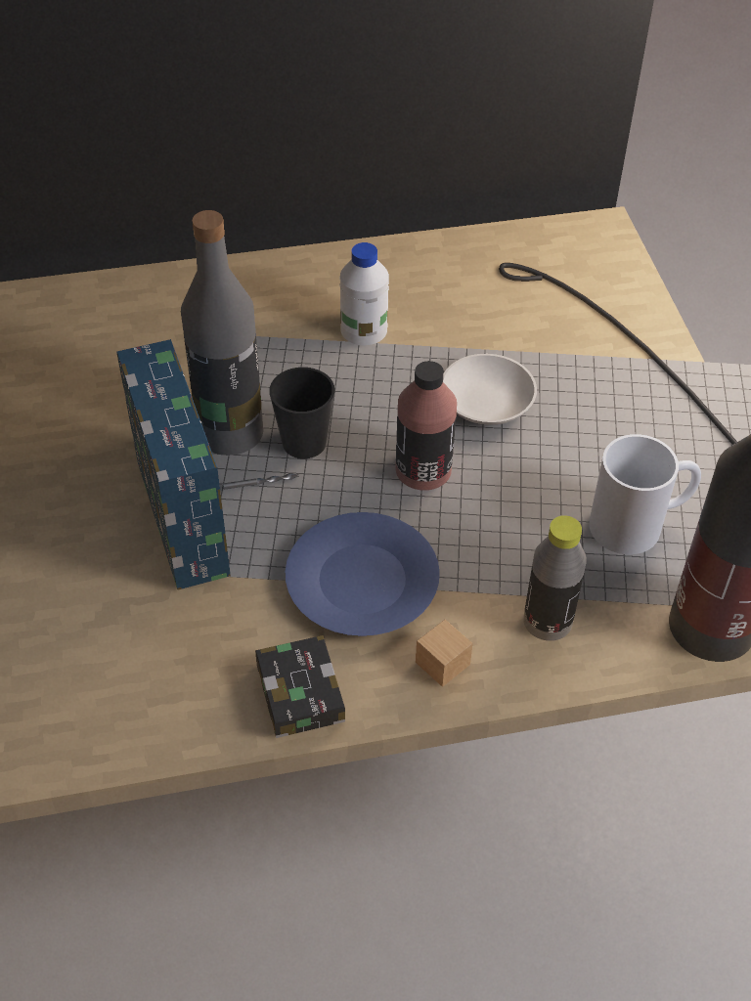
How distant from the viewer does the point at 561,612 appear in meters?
1.299

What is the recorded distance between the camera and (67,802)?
1.226 metres

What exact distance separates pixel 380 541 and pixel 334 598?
0.288 feet

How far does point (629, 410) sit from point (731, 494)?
0.404 meters

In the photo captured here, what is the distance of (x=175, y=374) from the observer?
52.34 inches

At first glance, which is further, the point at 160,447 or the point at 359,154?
the point at 359,154

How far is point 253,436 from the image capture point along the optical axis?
4.887 ft

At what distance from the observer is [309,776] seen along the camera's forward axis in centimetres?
193.0

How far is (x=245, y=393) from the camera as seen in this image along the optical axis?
4.694 ft

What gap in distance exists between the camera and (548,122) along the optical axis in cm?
172.5

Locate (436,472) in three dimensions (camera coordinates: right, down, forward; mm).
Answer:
(67, -30, 1444)

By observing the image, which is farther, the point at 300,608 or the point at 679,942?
the point at 679,942

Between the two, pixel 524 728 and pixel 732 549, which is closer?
pixel 732 549

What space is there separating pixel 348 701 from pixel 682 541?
409 millimetres

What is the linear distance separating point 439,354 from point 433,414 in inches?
9.51

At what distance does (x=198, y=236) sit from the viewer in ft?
4.221

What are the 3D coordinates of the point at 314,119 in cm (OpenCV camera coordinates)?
(-7.6, -47.6, 165.0)
